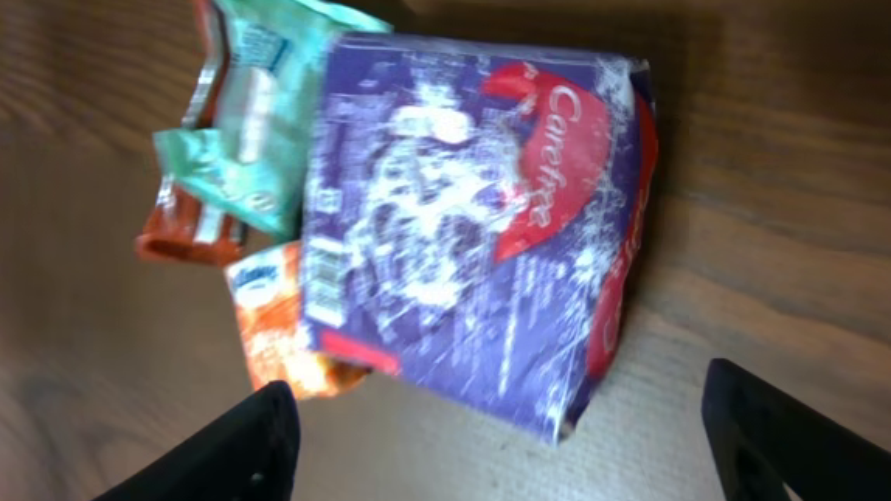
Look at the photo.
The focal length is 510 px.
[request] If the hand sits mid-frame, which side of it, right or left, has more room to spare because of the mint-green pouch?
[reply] Right.
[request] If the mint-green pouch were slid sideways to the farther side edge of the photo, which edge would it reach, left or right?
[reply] Right.
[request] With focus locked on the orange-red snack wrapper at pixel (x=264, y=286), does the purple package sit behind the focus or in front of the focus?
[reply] In front of the focus.
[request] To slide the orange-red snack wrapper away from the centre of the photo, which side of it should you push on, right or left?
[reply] Right.
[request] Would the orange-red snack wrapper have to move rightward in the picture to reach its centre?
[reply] Yes.
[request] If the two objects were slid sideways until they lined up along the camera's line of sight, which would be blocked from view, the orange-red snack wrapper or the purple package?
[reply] The orange-red snack wrapper.
